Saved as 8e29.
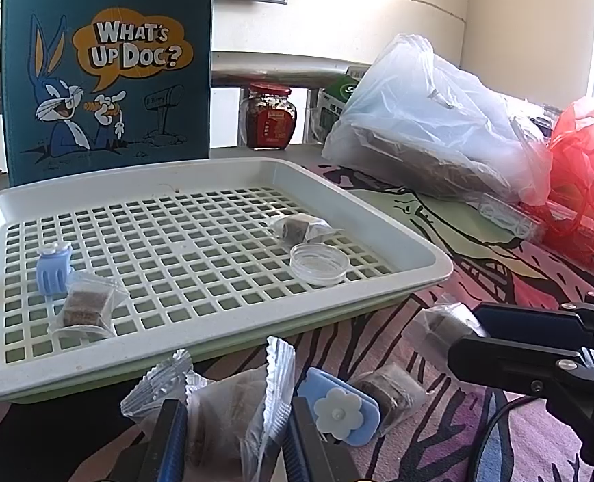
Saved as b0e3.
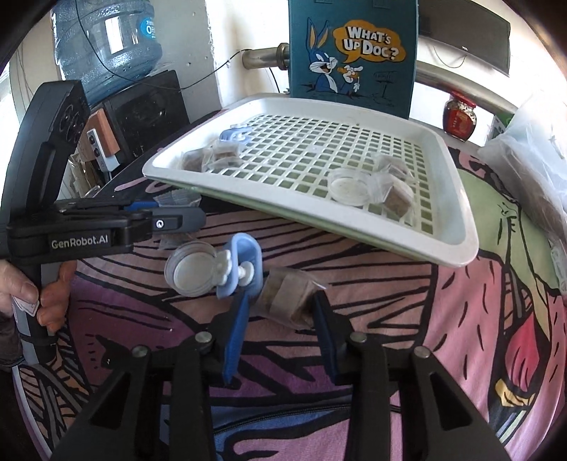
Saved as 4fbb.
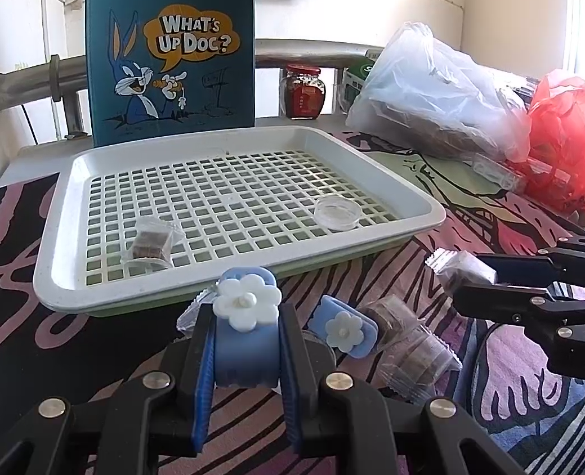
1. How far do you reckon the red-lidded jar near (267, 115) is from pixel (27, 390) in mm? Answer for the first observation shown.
543 mm.
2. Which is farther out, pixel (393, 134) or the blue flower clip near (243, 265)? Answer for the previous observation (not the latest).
Pixel (393, 134).
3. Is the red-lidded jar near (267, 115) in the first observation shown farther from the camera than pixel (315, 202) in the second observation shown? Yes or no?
Yes.
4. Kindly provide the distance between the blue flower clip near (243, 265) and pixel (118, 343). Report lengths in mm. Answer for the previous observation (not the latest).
113 mm.
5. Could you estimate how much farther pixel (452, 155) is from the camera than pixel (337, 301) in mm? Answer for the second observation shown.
117 mm.
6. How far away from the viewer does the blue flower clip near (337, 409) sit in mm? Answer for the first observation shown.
170 mm.
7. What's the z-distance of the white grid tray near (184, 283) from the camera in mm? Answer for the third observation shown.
180 mm.
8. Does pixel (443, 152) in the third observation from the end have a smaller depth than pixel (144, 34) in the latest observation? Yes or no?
No.
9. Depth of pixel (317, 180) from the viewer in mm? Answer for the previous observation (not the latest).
189 mm.
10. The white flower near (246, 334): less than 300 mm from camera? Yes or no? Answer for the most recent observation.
Yes.
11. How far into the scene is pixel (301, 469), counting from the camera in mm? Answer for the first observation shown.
83 mm.
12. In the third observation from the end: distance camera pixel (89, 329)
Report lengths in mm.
184 mm.
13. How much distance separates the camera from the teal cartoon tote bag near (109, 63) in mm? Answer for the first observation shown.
433 mm.
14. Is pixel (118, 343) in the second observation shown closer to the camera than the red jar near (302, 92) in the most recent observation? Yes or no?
Yes.
